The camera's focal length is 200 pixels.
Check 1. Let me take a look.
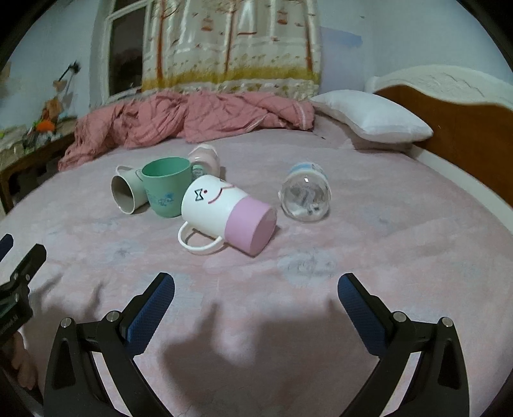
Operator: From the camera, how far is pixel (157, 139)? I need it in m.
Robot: 0.821 m
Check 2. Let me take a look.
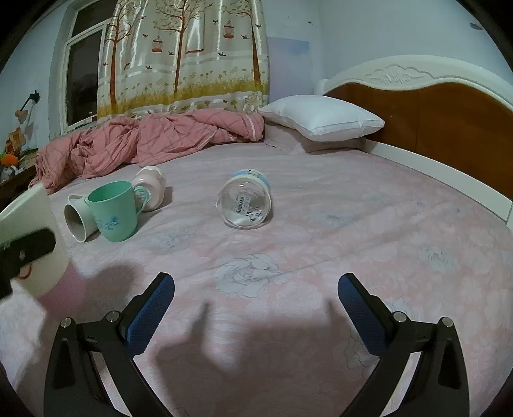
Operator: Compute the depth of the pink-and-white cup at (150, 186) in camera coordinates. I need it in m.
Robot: 0.345 m
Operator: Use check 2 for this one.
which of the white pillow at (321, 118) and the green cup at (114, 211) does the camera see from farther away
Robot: the white pillow
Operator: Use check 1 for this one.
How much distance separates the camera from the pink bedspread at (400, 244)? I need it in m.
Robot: 0.227 m
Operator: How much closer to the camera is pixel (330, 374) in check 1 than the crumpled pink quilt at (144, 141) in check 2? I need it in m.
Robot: 0.731 m
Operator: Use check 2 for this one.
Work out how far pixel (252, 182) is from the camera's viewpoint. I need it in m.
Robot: 0.279 m
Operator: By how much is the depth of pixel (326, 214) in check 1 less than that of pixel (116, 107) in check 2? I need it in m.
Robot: 0.592 m
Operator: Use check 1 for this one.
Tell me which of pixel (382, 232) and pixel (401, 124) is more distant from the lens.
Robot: pixel (401, 124)
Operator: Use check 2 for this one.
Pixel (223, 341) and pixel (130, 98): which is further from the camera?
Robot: pixel (130, 98)
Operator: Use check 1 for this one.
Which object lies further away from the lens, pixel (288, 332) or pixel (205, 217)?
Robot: pixel (205, 217)
